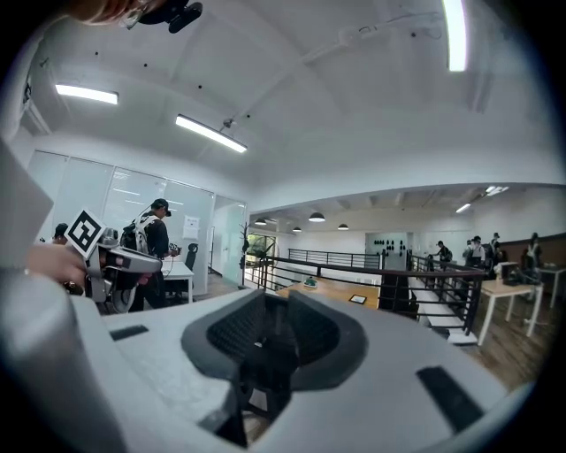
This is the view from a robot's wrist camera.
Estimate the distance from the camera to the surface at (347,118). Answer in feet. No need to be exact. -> 7 feet
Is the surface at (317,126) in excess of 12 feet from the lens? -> nope
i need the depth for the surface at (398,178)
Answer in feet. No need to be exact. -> 5 feet
